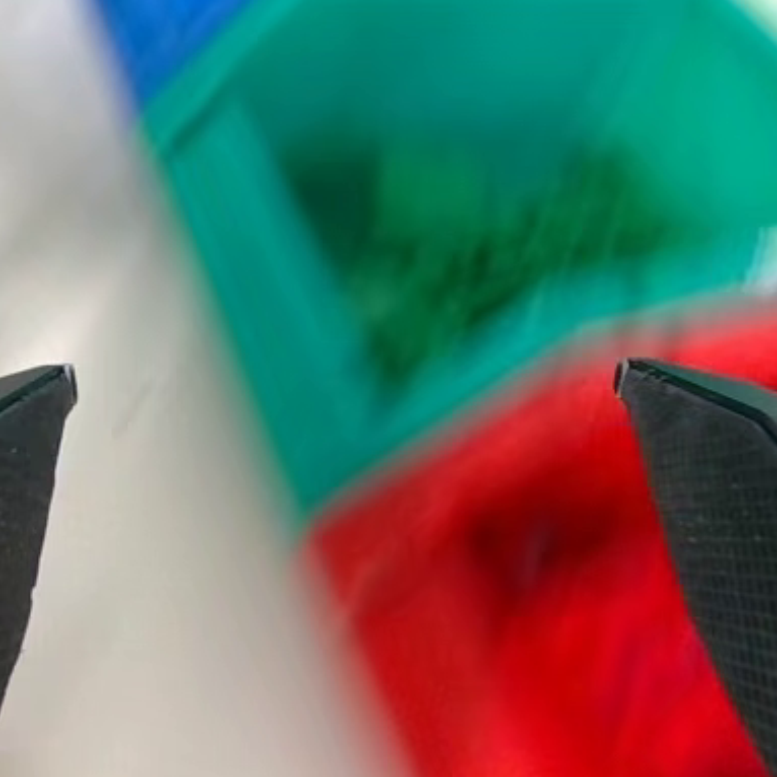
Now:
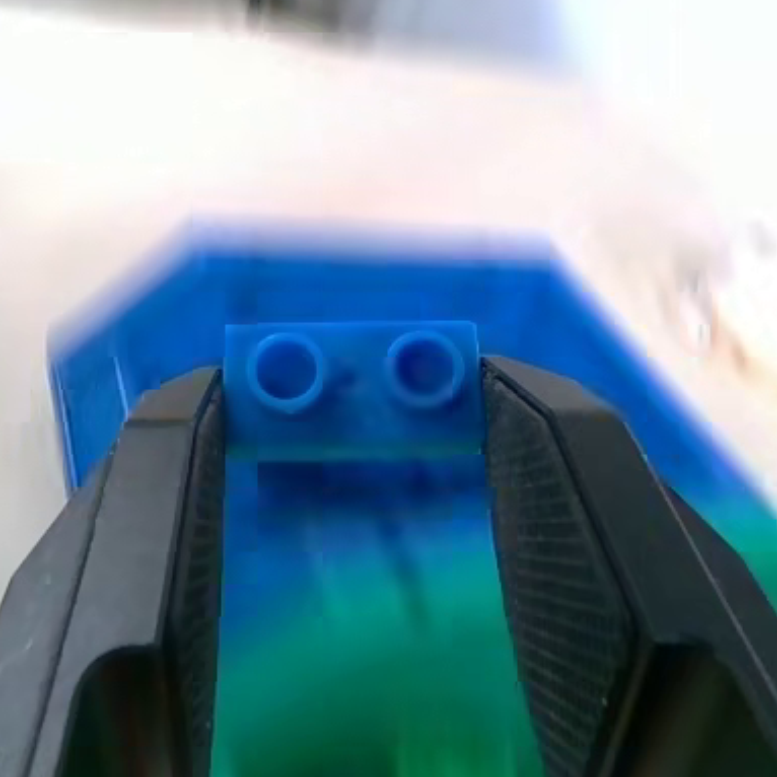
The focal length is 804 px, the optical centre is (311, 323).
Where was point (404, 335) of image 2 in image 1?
moved
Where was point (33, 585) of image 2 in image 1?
on the gripper
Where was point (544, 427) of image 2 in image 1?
on the gripper
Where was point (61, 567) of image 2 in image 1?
on the gripper
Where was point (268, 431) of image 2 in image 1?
moved
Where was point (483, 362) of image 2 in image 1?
on the gripper
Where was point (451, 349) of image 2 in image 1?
moved
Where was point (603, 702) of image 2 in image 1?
on the gripper
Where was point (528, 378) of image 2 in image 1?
on the gripper
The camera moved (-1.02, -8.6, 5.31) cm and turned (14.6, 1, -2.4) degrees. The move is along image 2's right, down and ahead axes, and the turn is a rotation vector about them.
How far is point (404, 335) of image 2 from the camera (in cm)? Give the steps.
In image 1: it moved, so can't triangulate
Depth by eye ≈ 9.9 cm
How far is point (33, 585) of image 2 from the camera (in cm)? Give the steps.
In image 1: it moves with the camera, so can't triangulate
Depth by eye ≈ 6.4 cm
